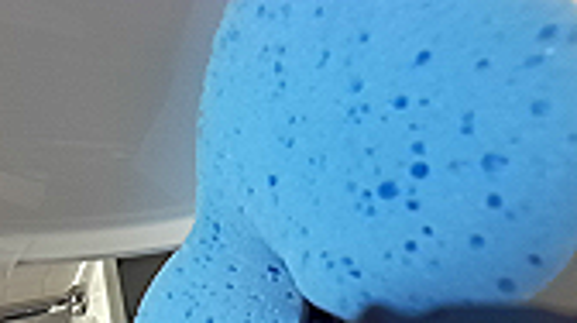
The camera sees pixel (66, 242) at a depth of 16.9 cm.
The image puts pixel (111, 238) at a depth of 17.4 cm.
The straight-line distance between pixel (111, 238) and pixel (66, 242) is 2.3 cm.
